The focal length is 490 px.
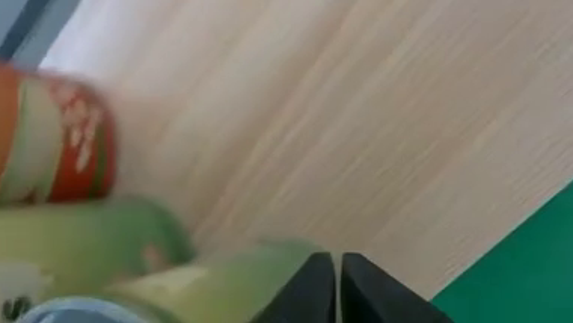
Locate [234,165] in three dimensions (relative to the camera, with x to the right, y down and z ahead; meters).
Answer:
(-0.021, 0.002, 0.197)

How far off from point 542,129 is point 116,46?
17.4 centimetres

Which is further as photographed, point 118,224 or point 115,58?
point 115,58

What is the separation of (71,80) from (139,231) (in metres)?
0.077

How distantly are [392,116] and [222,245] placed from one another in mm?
84

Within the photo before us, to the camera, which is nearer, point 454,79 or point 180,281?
point 180,281

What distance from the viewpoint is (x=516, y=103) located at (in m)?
0.158

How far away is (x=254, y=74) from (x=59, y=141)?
7.6 cm

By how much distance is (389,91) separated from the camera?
174mm

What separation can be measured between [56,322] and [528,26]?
15.9cm

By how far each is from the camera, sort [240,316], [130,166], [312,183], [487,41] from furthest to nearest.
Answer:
[130,166] → [312,183] → [487,41] → [240,316]

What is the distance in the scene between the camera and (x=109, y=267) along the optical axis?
0.494ft

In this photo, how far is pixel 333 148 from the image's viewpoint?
7.14 inches

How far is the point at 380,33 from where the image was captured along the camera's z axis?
0.174 m

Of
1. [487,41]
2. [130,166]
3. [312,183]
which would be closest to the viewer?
[487,41]

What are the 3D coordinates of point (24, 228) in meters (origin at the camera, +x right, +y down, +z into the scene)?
(-0.073, 0.019, 0.136)

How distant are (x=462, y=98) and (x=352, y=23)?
0.156 feet

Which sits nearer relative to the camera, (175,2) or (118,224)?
(118,224)

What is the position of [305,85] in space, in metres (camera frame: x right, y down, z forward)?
(0.007, -0.028, 0.186)

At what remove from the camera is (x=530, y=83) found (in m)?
0.156

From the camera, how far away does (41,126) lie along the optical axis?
174 millimetres

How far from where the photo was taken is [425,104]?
0.169m

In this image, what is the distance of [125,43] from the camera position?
0.218 metres
